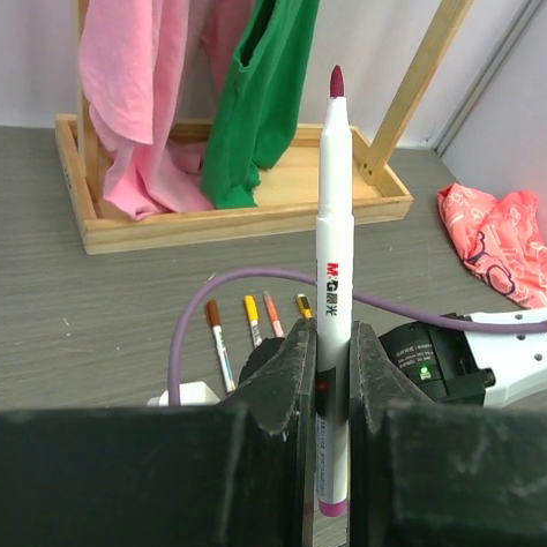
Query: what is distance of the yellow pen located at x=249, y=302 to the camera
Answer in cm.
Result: Approx. 62.7 centimetres.
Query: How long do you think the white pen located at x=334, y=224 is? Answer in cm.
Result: Approx. 13.3 centimetres.
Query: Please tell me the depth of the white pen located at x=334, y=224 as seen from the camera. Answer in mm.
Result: Approx. 115 millimetres.
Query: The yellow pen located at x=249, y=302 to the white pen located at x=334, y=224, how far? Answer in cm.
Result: Approx. 52.8 centimetres.
